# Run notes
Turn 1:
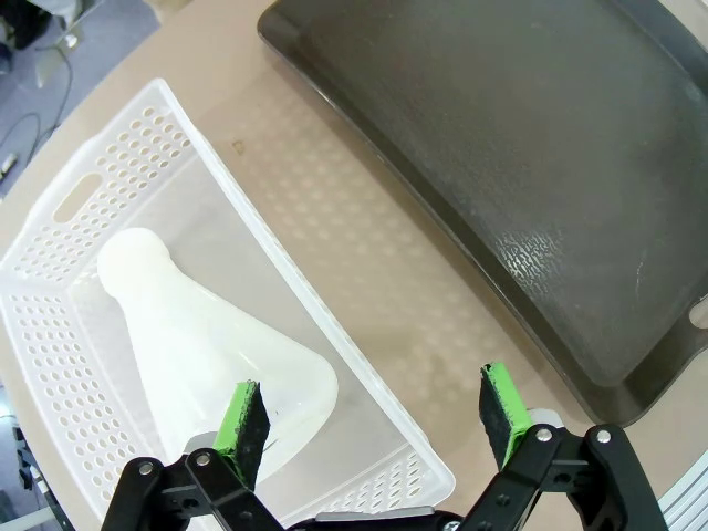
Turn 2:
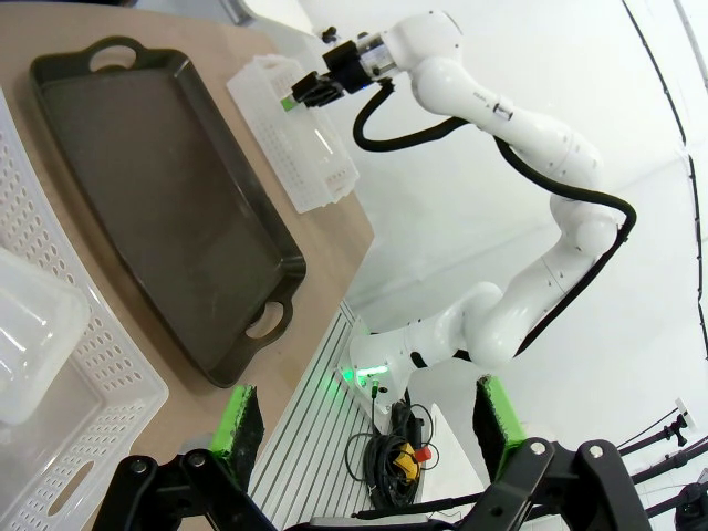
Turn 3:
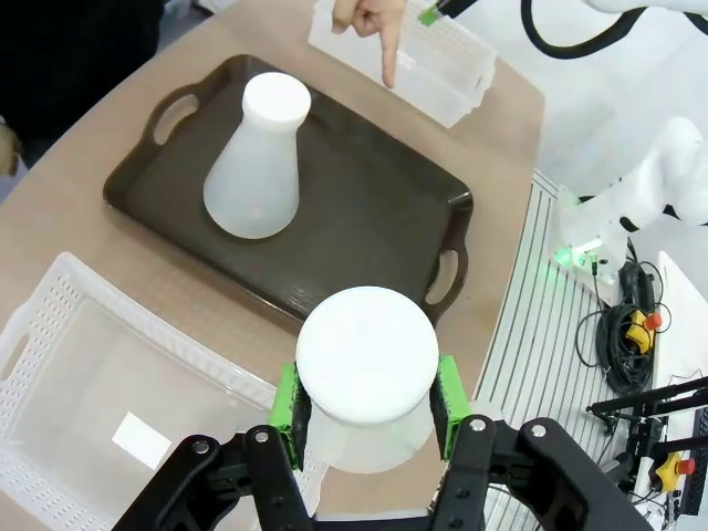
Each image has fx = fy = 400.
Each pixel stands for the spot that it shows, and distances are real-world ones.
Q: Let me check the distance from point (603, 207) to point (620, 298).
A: 30.3 cm.
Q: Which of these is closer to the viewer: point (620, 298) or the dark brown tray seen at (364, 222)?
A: The dark brown tray seen at (364, 222).
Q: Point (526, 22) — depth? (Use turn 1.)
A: 25.1 cm.
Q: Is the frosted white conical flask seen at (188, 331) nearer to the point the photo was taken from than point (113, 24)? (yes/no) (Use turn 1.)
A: Yes.
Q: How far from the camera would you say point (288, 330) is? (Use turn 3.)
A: 40.6 cm.
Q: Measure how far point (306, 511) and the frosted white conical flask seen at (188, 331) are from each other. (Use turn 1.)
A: 14.4 cm.
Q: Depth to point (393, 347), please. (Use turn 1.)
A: 24.2 cm.
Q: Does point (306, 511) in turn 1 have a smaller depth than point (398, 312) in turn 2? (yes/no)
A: Yes.
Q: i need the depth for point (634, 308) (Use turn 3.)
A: 88.6 cm.
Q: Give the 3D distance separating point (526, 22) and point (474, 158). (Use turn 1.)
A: 13.4 cm.
